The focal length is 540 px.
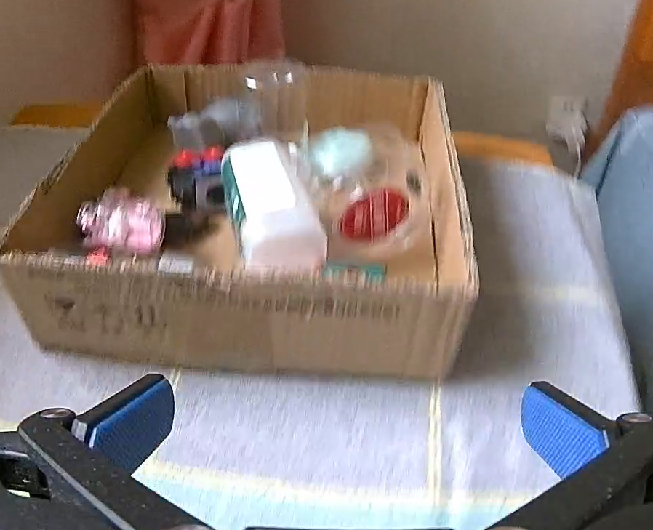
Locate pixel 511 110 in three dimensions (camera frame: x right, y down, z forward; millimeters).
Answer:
(411, -344, 1127)

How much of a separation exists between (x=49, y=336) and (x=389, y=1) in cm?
96.0

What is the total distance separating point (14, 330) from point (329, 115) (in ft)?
0.980

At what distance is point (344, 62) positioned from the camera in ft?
3.645

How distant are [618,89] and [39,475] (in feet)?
3.593

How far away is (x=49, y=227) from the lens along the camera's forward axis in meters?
0.301

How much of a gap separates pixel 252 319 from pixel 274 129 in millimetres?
155

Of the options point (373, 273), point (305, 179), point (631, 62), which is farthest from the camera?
point (631, 62)

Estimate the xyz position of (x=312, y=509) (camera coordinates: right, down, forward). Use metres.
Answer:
(-0.008, 0.118, 0.244)

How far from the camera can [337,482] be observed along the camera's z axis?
0.256 meters

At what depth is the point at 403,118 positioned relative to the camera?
0.444m

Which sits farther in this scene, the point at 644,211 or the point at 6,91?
the point at 644,211

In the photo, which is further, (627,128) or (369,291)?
(627,128)

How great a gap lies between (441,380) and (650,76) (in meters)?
0.842

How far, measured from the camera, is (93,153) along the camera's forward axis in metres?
0.352

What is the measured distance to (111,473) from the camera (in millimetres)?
70

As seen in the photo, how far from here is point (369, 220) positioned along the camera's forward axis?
0.317m

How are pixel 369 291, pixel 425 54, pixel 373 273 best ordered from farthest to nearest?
pixel 425 54 > pixel 373 273 > pixel 369 291

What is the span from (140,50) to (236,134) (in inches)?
23.18

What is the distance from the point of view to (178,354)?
0.942ft

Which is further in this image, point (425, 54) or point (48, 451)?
point (425, 54)

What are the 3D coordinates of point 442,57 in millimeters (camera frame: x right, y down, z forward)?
(242, -438, 1070)

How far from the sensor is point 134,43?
2.799ft
